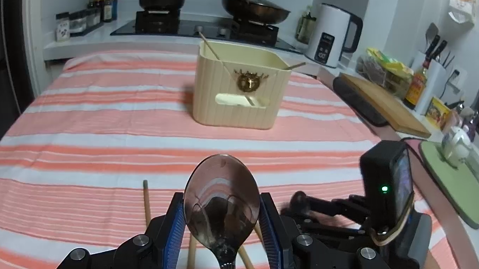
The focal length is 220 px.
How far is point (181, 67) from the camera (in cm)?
59.1
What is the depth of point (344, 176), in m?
0.343
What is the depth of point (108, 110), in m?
0.379
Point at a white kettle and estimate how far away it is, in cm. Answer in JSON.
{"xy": [325, 49], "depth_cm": 69.3}
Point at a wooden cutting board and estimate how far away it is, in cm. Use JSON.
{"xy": [402, 121], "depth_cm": 42.5}
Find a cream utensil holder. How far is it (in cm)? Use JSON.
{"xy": [239, 90], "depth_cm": 35.6}
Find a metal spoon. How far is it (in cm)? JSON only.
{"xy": [222, 195], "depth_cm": 11.0}
